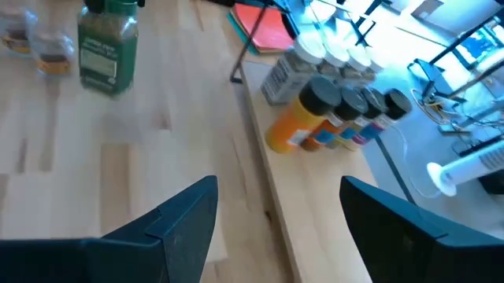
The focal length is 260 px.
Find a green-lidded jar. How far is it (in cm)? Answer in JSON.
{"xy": [107, 16], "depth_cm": 22.5}
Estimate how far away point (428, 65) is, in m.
3.14
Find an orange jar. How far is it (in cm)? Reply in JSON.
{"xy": [303, 115], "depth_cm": 29.8}
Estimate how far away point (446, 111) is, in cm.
280.1
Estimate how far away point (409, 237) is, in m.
0.07
